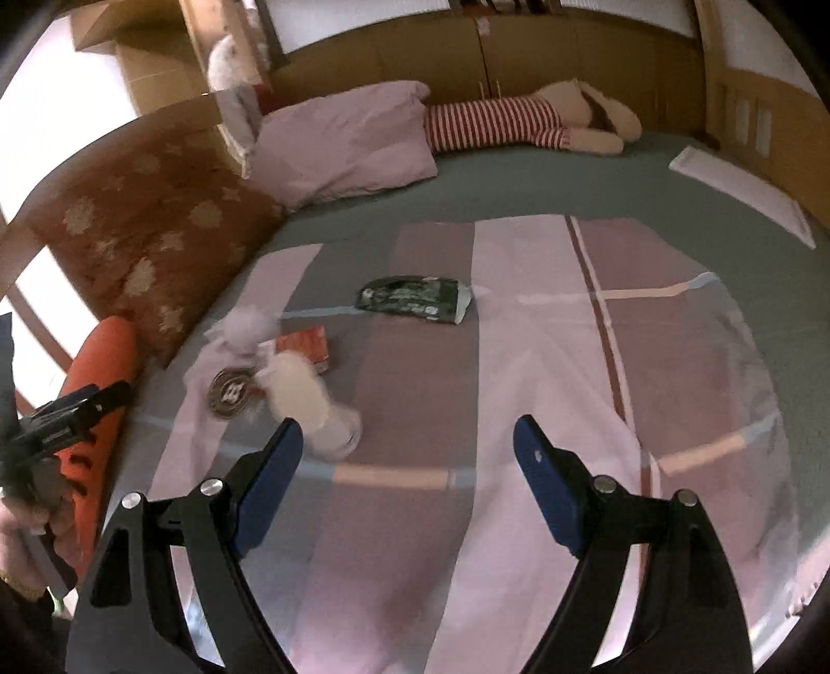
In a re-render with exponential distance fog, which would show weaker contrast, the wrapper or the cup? the wrapper
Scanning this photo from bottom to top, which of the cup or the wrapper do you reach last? the wrapper
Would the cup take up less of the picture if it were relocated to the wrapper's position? yes
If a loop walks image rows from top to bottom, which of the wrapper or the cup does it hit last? the cup
